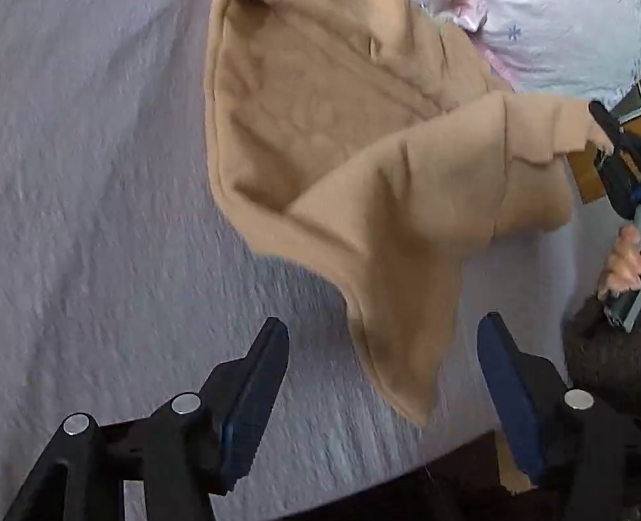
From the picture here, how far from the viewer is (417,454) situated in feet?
0.66

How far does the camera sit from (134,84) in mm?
150

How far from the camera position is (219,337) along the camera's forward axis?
0.494 feet

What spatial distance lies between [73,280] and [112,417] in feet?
0.15

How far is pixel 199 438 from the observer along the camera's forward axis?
0.07 metres

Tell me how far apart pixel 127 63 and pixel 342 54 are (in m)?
0.16

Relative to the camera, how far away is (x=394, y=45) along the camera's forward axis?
0.979 feet

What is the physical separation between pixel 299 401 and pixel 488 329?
93 millimetres

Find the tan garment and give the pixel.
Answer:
(362, 164)

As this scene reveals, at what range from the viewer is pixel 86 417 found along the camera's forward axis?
74 mm

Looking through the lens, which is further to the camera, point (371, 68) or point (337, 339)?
point (371, 68)

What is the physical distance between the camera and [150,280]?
138 mm

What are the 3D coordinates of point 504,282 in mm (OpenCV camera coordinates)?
(164, 22, 335)

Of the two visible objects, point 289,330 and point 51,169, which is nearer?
point 51,169

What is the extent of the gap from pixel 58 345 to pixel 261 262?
9.3cm

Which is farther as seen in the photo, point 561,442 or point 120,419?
point 120,419

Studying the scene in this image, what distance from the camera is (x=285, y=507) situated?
143 mm

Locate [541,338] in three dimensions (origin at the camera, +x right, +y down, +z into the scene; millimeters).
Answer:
(224, 85, 365)
